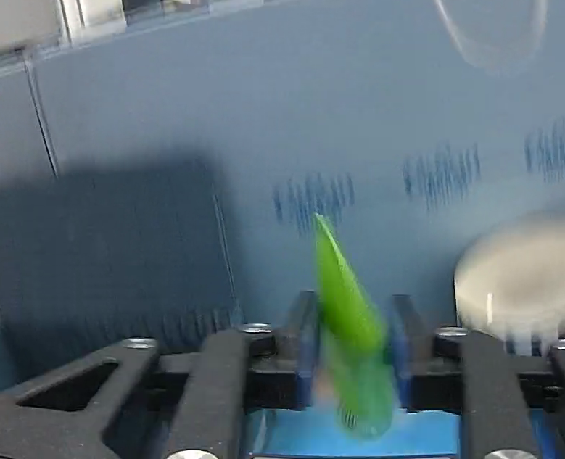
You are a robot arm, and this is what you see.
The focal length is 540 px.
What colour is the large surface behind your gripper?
The large surface behind my gripper is a muted blue-grey.
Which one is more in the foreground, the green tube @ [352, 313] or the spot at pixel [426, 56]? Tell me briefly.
Closer: the green tube @ [352, 313]
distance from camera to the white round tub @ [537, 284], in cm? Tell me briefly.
31.6 centimeters, roughly.
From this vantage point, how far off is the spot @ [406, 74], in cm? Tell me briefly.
Its depth is about 31.7 centimeters.
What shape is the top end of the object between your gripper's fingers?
Its top end tapers to a point.
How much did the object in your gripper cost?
I can't tell what it cost from this photo.
